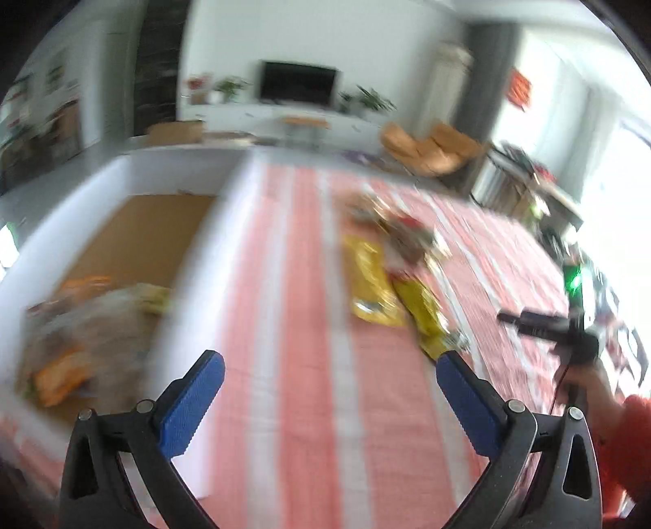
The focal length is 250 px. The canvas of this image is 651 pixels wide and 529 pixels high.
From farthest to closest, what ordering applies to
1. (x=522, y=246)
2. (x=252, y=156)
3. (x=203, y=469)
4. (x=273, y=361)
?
(x=522, y=246) > (x=252, y=156) > (x=273, y=361) > (x=203, y=469)

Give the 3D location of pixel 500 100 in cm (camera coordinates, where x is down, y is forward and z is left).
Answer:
(-170.6, 149.8, -162.9)

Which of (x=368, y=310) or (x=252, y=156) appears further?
(x=252, y=156)

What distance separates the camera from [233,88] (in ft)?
6.576

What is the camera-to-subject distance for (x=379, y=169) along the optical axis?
2.177 meters

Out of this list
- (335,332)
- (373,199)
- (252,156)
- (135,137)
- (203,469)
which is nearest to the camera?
(203,469)

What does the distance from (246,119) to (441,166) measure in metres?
2.006

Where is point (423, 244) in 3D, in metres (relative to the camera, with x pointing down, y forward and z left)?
(-0.054, 0.365, -0.145)

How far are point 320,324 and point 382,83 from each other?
9.602 feet

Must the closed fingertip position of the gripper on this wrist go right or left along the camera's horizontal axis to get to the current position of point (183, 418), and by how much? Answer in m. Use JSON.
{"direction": "left", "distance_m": 0.049}

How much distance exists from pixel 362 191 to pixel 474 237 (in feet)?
0.955

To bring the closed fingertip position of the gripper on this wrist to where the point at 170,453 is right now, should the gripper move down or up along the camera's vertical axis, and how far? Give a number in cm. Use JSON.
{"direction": "down", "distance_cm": 1.8}

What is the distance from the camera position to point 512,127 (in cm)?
166.2

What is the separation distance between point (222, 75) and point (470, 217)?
2.869 metres

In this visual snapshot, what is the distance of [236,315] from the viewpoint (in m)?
0.261

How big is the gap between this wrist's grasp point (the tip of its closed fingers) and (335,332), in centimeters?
14.5

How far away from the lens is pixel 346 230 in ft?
1.384

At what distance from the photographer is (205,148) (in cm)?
34.8

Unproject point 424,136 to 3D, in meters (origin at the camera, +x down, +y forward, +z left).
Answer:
(-1.561, 2.278, -1.046)

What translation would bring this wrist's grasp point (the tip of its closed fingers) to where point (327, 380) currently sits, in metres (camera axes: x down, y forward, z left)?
(0.063, 0.100, 0.001)

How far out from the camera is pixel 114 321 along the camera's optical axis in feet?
0.598

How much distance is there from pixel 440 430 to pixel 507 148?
2.675 m

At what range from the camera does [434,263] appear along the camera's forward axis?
410mm

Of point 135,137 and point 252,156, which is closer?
point 252,156

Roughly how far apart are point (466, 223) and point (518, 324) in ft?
1.405

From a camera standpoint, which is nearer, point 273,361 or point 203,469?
point 203,469

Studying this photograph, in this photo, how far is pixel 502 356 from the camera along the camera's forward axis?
11.32 inches
